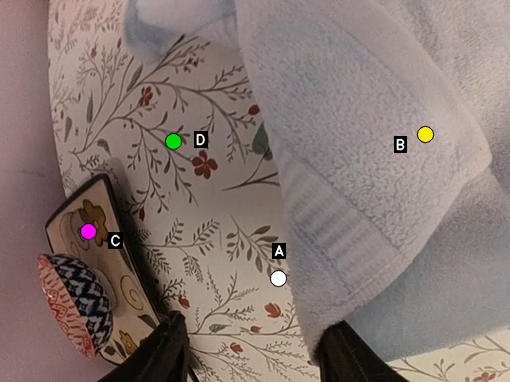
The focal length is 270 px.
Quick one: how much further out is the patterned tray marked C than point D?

6.4 cm

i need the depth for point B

11.1 cm

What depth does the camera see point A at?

15.8 cm

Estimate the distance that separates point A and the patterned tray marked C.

20.3 cm

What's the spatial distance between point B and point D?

15.4 cm

